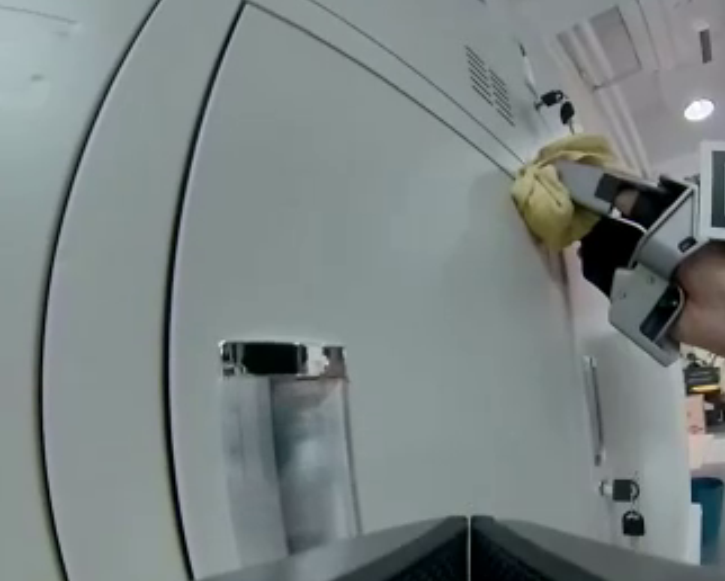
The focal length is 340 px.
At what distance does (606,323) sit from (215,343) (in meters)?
0.429

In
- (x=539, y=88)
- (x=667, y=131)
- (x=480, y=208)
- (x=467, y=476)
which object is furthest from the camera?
(x=667, y=131)

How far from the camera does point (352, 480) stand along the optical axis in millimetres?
109

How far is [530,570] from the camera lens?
0.057 m

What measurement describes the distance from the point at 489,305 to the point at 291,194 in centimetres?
12.5

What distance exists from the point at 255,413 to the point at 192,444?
0.020 meters

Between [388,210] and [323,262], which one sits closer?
[323,262]

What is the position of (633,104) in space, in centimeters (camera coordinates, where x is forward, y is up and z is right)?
(388.8, 305.4, 379.1)

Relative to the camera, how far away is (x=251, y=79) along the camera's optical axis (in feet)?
0.432

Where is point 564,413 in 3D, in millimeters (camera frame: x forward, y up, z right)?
(221, -94, 155)

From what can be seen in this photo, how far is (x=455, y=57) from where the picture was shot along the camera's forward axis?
0.258 meters

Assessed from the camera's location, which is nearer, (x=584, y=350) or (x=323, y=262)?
(x=323, y=262)

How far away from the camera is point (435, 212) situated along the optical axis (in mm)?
182

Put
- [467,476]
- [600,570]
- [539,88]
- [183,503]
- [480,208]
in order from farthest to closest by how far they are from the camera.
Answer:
[539,88] → [480,208] → [467,476] → [183,503] → [600,570]

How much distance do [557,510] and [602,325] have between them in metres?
0.246

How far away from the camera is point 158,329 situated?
0.091 m

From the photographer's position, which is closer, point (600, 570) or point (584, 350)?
point (600, 570)

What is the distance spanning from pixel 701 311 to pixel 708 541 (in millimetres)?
1814

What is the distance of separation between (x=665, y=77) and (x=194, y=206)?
20.354 ft

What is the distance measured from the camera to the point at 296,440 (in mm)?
104

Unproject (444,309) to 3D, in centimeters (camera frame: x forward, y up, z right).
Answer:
(16.5, -0.9, 4.0)

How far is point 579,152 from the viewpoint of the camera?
9.20 inches

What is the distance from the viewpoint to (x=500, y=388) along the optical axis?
0.177m
